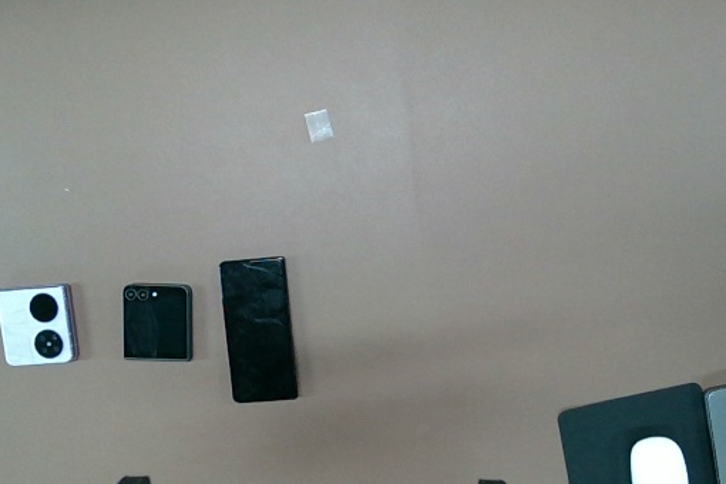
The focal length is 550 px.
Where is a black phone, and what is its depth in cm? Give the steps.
Location: (255, 288)
Opposite edges: (251, 260), (266, 400)
Size in pixels = √((266 − 251)² + (400 − 260)²) = 141 px
Real size ≈ 15.5 cm
Distance from the camera = focal length × real size / size in pixels = 550 × 15.5 / 141 = 60.5 cm
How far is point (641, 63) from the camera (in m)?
0.568
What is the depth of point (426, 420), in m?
0.615
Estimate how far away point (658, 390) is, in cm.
60.7
